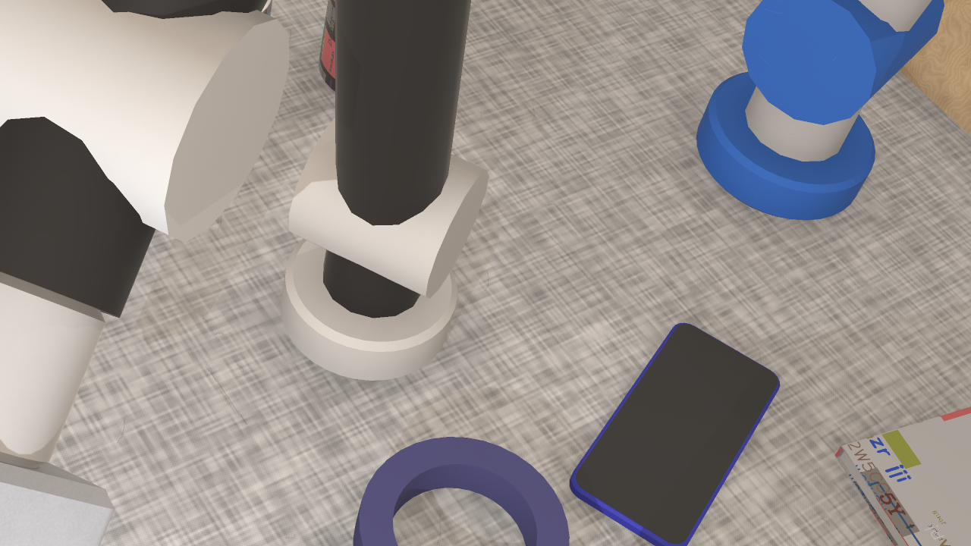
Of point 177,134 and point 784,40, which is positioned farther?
point 784,40

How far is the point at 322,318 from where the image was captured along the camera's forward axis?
2.619 feet

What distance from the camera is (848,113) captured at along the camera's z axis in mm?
898

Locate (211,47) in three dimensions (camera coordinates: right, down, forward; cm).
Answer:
(-8.0, -6.6, 41.8)

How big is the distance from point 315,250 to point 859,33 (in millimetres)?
350

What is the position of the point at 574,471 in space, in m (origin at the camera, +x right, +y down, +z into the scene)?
(0.050, 0.110, 0.800)

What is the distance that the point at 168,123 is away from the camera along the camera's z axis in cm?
41.4

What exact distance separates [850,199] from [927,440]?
0.643 ft

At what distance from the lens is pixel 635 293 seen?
2.974ft

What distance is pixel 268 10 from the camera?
2.808 ft

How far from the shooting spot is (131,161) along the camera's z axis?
42.0 centimetres

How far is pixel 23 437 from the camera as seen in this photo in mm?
424

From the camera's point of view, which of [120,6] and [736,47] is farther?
[736,47]

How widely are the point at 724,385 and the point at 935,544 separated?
5.87 inches

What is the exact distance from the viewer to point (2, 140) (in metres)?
0.427

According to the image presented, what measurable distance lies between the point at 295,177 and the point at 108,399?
204mm

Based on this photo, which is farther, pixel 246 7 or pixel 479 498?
pixel 479 498

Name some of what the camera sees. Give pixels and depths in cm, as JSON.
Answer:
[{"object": "phone", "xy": [675, 437], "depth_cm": 82.8}]
